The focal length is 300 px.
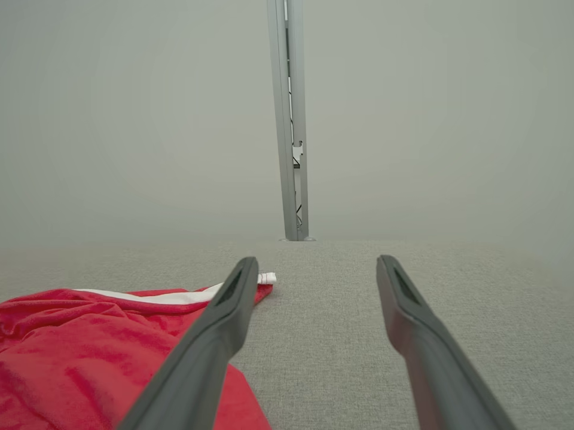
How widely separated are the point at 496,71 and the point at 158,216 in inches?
36.33

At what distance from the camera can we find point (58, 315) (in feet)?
0.953

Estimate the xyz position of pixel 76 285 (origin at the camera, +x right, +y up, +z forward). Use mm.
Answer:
(-277, -93, 401)

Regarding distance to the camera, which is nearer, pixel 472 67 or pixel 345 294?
pixel 345 294

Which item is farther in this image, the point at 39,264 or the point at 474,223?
the point at 474,223

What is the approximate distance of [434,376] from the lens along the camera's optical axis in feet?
0.195

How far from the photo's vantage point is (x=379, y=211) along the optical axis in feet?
2.578

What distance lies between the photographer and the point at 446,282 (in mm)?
358

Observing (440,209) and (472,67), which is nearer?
(472,67)

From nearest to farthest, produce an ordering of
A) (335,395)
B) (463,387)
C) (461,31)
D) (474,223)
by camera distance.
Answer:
(463,387) < (335,395) < (461,31) < (474,223)

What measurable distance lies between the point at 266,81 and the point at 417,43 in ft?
1.156

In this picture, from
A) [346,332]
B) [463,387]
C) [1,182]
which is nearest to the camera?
[463,387]

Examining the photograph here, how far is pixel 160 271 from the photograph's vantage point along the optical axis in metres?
0.424

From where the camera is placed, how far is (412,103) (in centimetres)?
69.5

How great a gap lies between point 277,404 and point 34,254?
1.780 ft

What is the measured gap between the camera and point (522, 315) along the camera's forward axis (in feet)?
0.960

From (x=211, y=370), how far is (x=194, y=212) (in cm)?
80.7

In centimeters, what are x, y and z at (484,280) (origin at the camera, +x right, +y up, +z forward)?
(26.3, -8.6, 36.2)

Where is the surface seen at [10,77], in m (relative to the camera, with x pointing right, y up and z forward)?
(-0.680, 0.339, 0.777)

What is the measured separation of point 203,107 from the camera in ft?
2.466

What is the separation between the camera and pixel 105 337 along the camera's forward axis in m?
0.266

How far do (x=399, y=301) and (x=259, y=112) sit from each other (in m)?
0.722

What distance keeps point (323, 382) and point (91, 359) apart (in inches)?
7.69
